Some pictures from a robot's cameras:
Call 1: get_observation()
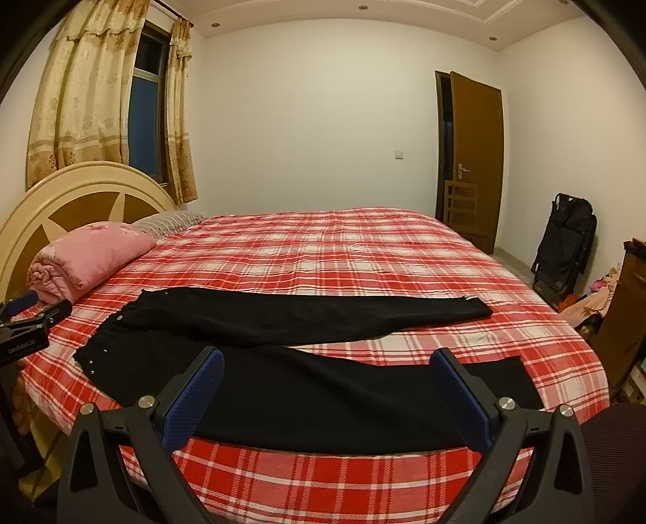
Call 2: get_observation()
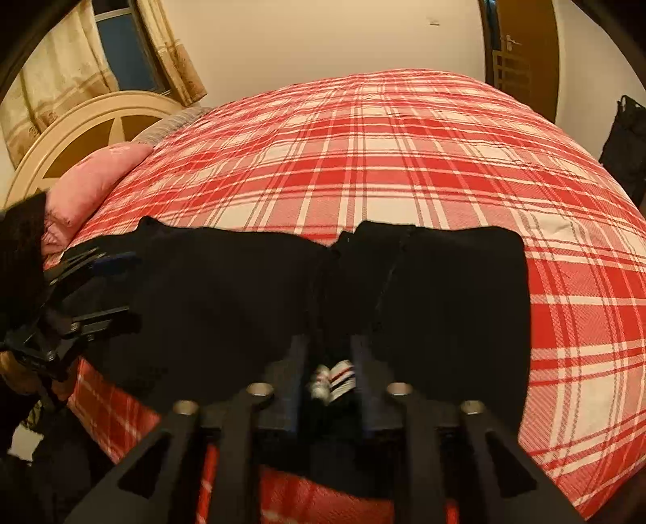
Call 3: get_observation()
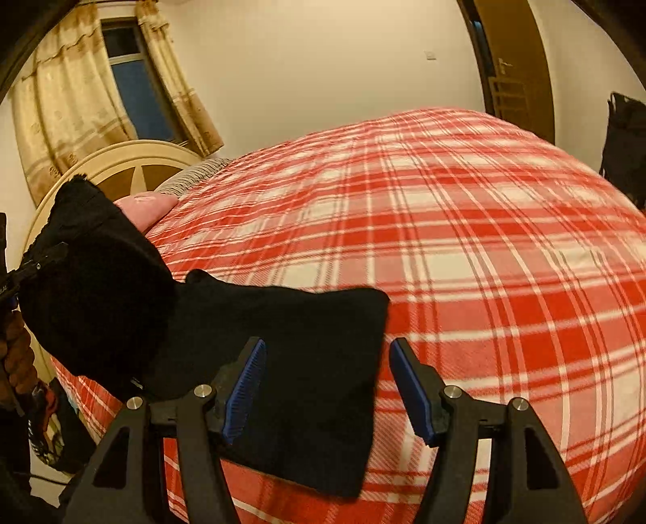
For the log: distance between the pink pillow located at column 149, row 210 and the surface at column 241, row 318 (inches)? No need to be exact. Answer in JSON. {"result_in": 35}
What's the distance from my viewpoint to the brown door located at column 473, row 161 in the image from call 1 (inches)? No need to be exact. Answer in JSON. {"result_in": 78}
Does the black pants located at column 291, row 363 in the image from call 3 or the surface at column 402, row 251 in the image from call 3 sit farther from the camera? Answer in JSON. {"result": "surface at column 402, row 251 in the image from call 3"}
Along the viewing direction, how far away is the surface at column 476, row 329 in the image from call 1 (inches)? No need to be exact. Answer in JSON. {"result_in": 17}
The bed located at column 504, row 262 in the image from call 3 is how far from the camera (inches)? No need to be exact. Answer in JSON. {"result_in": 8}
